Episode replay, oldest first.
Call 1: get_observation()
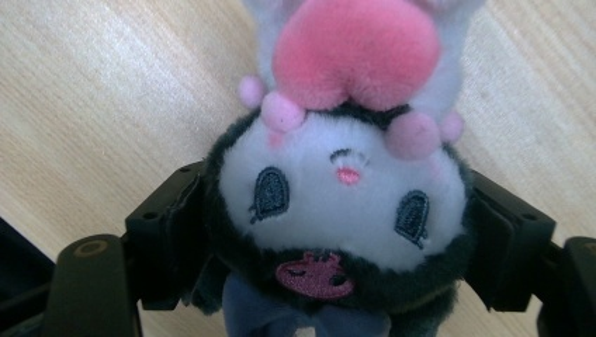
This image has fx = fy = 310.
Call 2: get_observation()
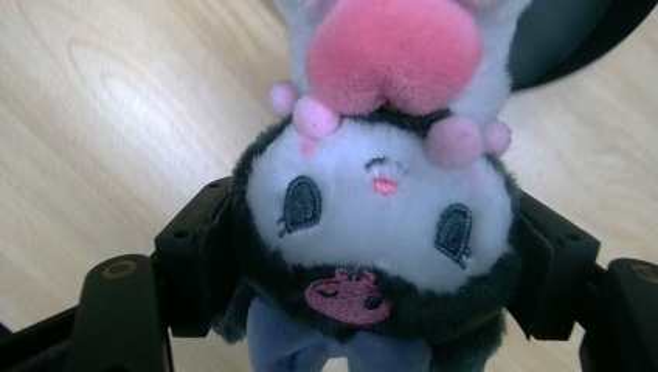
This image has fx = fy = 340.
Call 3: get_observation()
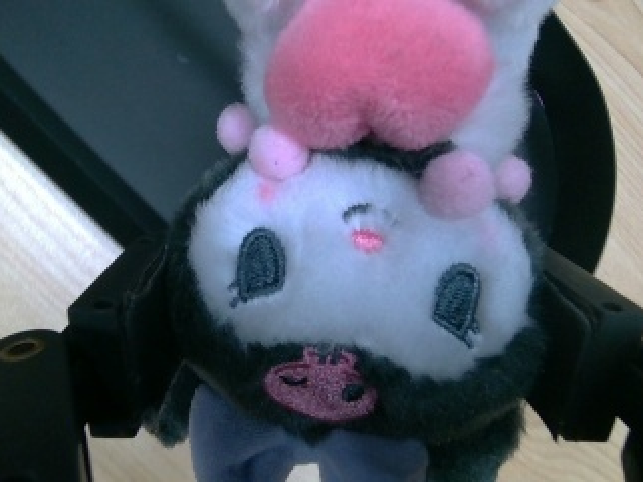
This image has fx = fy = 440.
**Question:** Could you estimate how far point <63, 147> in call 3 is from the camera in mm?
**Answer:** 160 mm, roughly.

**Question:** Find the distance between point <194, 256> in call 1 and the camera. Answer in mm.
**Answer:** It's 76 mm away.

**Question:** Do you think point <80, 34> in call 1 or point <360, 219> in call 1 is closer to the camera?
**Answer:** It's point <360, 219> in call 1.

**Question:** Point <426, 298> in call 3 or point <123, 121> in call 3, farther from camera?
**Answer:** My answer is point <123, 121> in call 3.

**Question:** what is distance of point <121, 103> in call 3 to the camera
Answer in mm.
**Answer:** Close to 161 mm.

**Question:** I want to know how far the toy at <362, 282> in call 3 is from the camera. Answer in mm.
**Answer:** It's about 61 mm away.

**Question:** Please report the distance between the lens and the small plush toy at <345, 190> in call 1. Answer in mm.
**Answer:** About 61 mm from the camera.

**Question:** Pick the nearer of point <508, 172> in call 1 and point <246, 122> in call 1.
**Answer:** Point <246, 122> in call 1 is in front.

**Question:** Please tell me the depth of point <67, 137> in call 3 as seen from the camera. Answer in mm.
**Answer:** Roughly 160 mm.

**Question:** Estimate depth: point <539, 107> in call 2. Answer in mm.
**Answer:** I'd estimate 167 mm.

